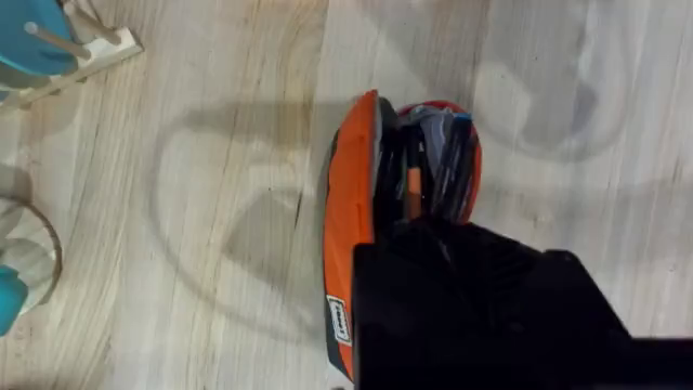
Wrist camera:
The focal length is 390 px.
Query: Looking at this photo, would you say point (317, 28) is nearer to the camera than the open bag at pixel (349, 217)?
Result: No.
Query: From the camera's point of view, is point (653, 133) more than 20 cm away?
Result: Yes.
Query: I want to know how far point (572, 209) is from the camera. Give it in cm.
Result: 35.5 cm.
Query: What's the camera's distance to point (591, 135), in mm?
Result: 353 mm.
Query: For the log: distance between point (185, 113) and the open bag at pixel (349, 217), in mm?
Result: 172 mm.
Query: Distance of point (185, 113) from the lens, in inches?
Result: 12.8 in.
